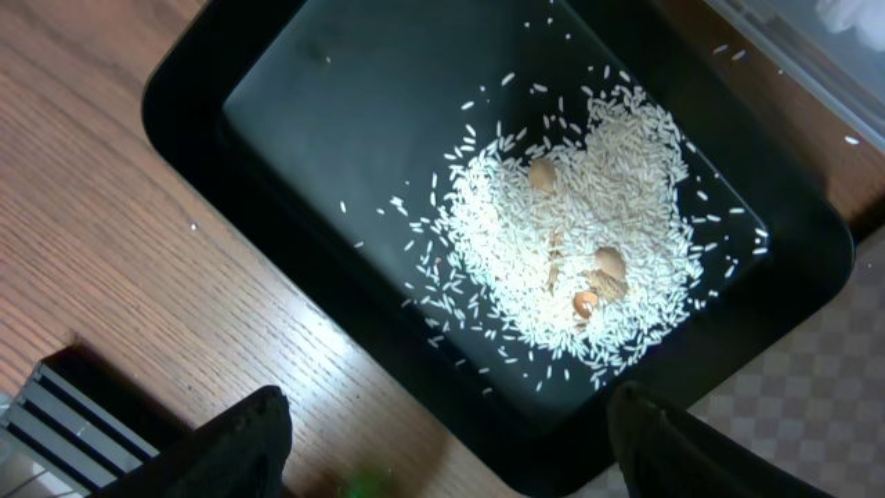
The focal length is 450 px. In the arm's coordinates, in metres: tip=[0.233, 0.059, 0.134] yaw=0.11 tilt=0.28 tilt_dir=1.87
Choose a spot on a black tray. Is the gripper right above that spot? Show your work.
Black tray: pixel (296, 132)
Going straight down, the gripper lands at: (458, 264)
Gap right in the image ≈ -0.084 m
Gap up in the image ≈ 0.067 m
Image right, in the arm's axes = (cos(yaw), sin(yaw)) = (cos(0.11), sin(0.11)) = (0.994, 0.110)
Image up, in the arm's axes = (-sin(yaw), cos(yaw)) = (-0.110, 0.994)
Move = gap right · image right + gap up · image up = -0.084 · (0.994, 0.110) + 0.067 · (-0.110, 0.994) = (-0.091, 0.057) m
New position = tip + move = (0.233, 0.059) + (-0.091, 0.057) = (0.142, 0.116) m
Distance to move = √((-0.091)² + 0.057²) = 0.107 m
Lined up (within 0.02 m)? 0.107 ≥ 0.02, so no
